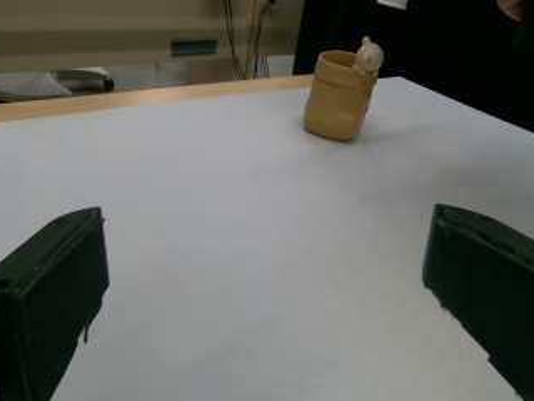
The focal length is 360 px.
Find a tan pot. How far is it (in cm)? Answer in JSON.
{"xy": [341, 87], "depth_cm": 37.2}
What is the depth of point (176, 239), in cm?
25.3
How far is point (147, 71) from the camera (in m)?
2.29
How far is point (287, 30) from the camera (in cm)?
164.3
